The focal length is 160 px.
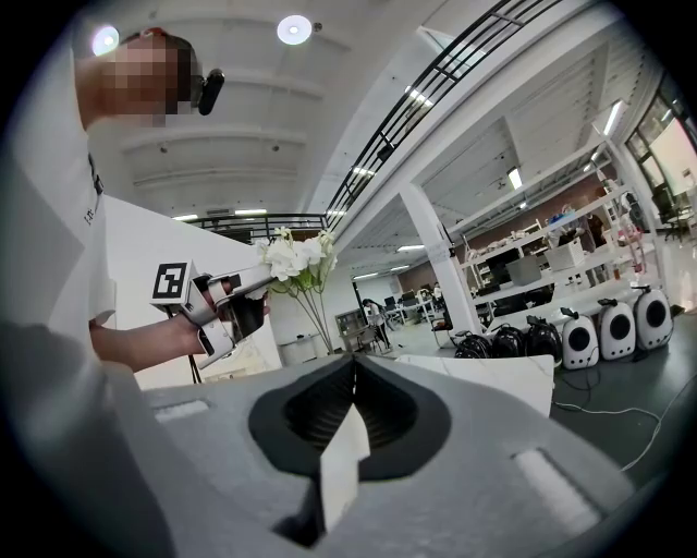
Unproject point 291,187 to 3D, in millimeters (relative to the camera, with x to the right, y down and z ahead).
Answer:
(-2378, -3486, 5876)

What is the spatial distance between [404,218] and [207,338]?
12.194 ft

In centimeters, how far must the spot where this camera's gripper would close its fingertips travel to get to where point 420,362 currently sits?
79.7

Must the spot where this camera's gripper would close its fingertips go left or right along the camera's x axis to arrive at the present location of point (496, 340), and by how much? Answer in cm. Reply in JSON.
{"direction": "right", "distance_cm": 138.0}

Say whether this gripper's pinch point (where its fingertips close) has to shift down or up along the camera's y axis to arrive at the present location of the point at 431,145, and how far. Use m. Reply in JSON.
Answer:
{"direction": "up", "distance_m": 1.555}

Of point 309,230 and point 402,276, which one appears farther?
point 402,276

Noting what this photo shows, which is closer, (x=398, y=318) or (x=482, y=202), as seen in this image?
(x=482, y=202)

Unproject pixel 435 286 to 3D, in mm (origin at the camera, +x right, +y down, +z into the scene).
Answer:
(3554, 436, 6541)

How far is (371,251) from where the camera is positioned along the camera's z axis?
4.590 meters

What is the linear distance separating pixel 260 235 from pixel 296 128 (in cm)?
344.7

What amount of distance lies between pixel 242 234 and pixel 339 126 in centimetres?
339.8

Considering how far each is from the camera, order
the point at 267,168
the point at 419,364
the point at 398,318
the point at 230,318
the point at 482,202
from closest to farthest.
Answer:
the point at 230,318, the point at 419,364, the point at 482,202, the point at 267,168, the point at 398,318

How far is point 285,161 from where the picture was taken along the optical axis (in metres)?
4.742

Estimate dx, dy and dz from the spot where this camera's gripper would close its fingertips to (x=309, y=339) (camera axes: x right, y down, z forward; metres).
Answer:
(-1.097, 1.644, 4.047)

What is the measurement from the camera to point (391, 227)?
3.617 meters

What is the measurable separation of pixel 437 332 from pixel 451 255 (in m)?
3.221

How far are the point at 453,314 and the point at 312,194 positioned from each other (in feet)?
16.869

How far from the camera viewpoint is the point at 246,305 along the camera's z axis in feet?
0.791

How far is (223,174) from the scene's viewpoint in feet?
13.696

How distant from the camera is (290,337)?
394.4 cm

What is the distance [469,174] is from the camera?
2278 mm

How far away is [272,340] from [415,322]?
5875 millimetres

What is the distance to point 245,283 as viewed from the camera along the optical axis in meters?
0.214

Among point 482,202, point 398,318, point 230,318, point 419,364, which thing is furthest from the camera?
point 398,318

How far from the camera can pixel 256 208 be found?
6.212 m

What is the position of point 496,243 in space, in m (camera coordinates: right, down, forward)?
(1.533, -0.342, 1.399)

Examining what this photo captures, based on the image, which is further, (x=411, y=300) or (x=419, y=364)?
(x=411, y=300)
